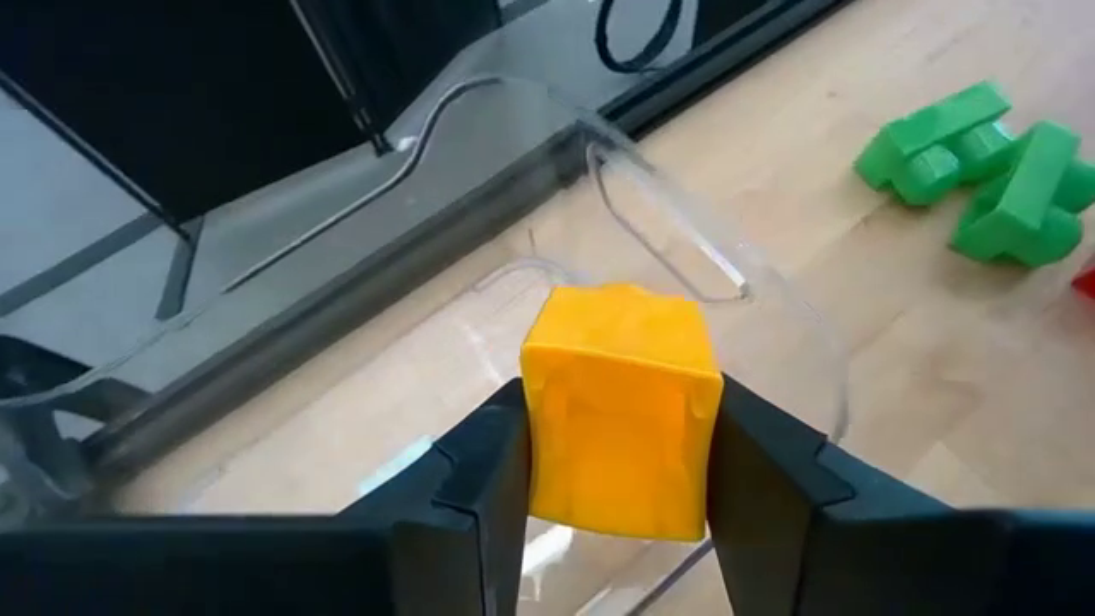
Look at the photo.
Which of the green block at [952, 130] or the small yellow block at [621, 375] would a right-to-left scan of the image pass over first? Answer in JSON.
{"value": "the green block"}
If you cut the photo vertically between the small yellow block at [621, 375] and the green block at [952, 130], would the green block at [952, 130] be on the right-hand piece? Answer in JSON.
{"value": "yes"}
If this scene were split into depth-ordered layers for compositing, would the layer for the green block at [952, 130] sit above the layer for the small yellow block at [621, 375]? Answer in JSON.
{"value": "no"}
